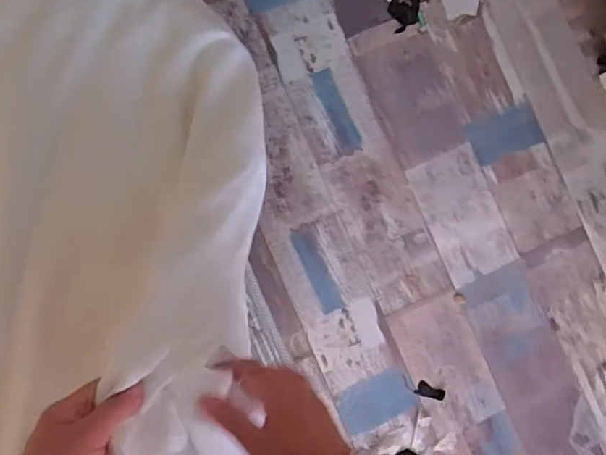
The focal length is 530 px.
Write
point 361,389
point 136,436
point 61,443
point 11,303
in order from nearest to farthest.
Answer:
point 61,443 < point 136,436 < point 11,303 < point 361,389

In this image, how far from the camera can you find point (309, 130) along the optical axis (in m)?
1.120

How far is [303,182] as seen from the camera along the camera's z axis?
111.7 centimetres

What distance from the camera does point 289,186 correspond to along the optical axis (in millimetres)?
1109

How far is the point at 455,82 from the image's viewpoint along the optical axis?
1.152 meters

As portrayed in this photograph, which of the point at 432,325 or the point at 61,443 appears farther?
the point at 432,325

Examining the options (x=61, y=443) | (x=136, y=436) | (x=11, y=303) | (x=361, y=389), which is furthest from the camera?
(x=361, y=389)

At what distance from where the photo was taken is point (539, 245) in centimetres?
118.1

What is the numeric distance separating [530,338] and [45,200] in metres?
1.036

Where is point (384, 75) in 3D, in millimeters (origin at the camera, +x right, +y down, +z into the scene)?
(177, -329, 1140)

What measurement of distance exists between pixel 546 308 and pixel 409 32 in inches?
26.60

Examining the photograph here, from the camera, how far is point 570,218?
1198 millimetres

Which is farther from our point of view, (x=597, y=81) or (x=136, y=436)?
(x=597, y=81)

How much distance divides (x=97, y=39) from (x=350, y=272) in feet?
2.389

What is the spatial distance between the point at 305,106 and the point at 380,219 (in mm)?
290

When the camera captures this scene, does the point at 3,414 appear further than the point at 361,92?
No

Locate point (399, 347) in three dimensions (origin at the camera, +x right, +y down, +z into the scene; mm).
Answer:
(207, 257, 1140)

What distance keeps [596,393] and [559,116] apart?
24.60 inches

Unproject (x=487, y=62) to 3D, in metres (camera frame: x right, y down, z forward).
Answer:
(0.409, -0.365, 1.169)

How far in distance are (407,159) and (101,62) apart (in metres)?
0.737

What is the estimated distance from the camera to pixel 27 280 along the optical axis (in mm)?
539

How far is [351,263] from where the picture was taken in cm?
113.8

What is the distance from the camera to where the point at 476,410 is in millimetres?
1159
